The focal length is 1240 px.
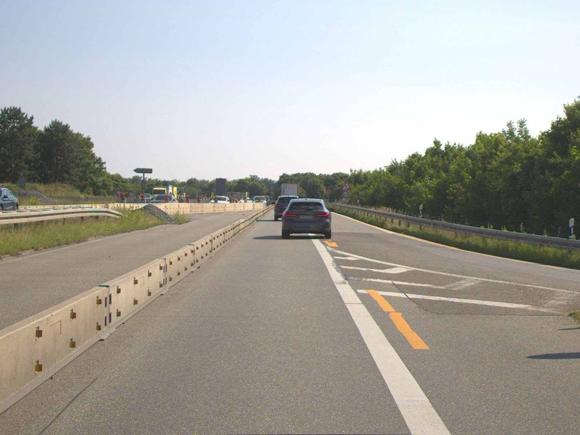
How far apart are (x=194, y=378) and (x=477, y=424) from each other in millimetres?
2844

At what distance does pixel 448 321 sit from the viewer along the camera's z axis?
1491cm

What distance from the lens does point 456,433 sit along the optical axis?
7.91 m

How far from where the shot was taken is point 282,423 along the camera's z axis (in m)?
8.24

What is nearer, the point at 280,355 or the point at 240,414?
the point at 240,414

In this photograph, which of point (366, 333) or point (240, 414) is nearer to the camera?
point (240, 414)

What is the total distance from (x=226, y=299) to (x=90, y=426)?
9.57m

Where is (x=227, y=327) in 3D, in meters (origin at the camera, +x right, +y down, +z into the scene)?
(-0.72, 1.25, 14.15)

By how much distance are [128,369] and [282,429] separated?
9.91 feet

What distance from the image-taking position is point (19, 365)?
8.77 metres

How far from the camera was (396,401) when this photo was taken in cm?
916

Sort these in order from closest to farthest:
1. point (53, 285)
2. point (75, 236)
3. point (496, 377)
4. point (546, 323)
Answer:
point (496, 377) → point (546, 323) → point (53, 285) → point (75, 236)

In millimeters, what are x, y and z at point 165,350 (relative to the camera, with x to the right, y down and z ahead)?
(-1222, 1293, 12206)

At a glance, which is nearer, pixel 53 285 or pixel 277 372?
pixel 277 372

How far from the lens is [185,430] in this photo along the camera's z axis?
316 inches

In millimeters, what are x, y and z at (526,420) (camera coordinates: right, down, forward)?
(1601, 1365, 8384)

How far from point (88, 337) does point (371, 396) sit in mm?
3202

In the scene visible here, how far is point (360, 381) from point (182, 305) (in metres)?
7.07

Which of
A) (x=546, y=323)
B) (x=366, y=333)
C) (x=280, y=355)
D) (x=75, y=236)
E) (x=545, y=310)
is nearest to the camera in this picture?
(x=280, y=355)

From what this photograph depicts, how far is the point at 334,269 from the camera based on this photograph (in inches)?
996

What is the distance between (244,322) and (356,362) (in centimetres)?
372

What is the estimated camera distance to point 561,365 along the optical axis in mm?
11016

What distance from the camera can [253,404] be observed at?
9059 millimetres
